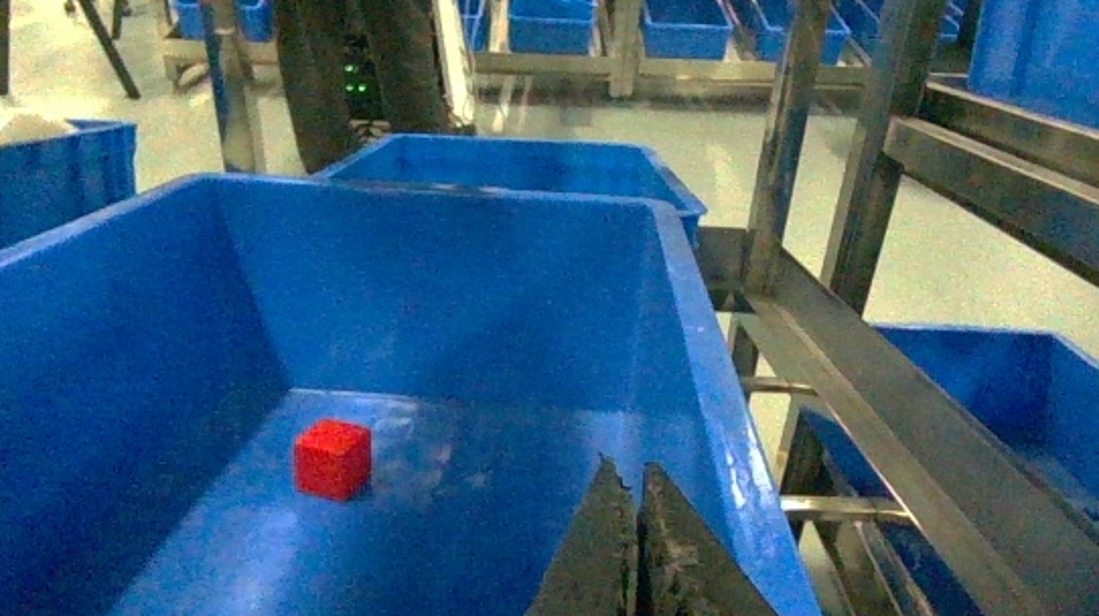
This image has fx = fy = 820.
**Question:** Would the object @ (335, 458) go between two walls 0.1 meters apart? Yes or no?
**Answer:** yes

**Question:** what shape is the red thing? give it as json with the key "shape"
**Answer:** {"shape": "cube"}

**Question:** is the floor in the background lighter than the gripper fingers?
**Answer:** yes, it's lighter

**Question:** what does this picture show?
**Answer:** a dark two-fingered gripper reaches over a big plastic bin with a small red block in it, with metal frames and more bins around.

